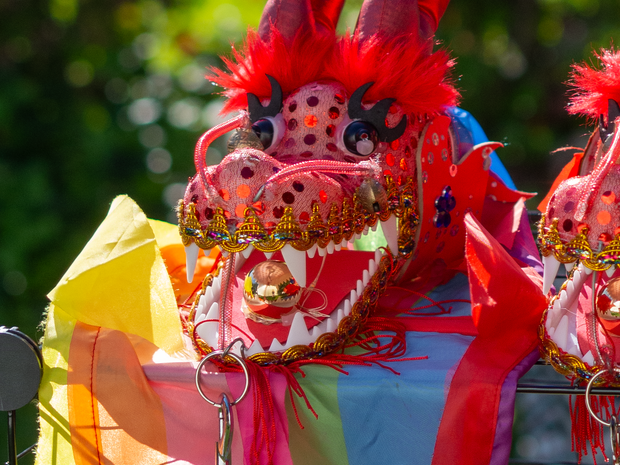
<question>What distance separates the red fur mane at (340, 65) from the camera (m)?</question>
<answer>0.837 m from the camera.</answer>
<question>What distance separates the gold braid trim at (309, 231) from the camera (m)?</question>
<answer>0.799 m from the camera.</answer>
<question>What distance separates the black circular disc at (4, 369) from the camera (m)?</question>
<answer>0.807 m from the camera.</answer>
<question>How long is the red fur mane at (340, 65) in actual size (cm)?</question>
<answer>Around 11.7 cm long.</answer>
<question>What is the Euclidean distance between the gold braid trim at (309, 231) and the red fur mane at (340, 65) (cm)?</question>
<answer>I get 9.2 cm.</answer>
